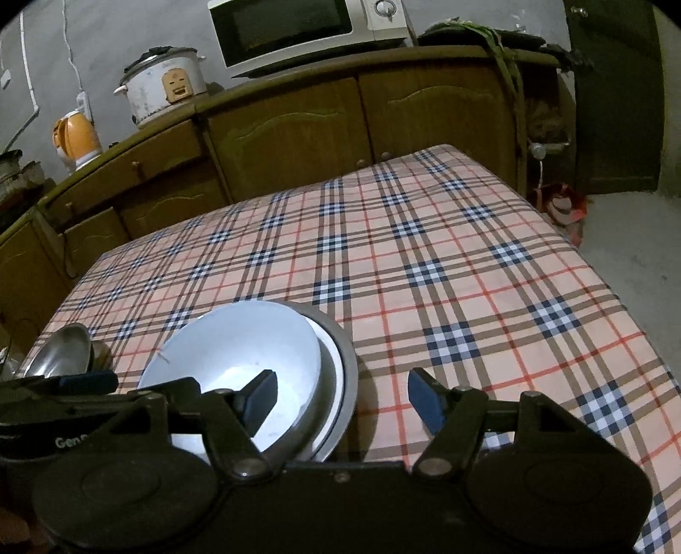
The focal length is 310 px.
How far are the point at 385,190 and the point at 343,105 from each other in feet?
0.915

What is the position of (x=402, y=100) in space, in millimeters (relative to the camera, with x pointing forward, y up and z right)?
(603, 444, 137)

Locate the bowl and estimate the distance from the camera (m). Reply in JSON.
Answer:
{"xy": [238, 341], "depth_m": 0.203}

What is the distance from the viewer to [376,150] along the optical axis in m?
0.683

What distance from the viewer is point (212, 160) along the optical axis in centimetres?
70.6

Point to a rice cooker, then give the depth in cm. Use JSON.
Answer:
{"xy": [164, 85], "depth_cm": 67.4}

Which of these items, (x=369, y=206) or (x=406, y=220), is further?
(x=369, y=206)

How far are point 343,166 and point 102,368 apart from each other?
0.644m

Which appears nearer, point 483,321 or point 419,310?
point 483,321

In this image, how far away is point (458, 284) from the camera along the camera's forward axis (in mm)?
300

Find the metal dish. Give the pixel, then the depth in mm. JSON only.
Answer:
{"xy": [347, 366], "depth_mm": 175}

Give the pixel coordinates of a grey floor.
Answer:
(629, 255)

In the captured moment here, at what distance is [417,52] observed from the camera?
52.0cm

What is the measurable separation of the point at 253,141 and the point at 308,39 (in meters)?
0.295

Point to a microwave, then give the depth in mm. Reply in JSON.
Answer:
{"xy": [307, 30], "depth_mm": 551}

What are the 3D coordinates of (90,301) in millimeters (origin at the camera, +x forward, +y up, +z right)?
(473, -4, -485)

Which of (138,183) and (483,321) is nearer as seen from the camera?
(483,321)

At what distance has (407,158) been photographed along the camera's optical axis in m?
0.639

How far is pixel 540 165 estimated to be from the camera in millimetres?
625

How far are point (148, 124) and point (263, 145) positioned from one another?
0.451m

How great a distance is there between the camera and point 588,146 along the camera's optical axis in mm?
1042

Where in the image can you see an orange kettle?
(76, 136)

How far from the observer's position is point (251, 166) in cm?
71.1
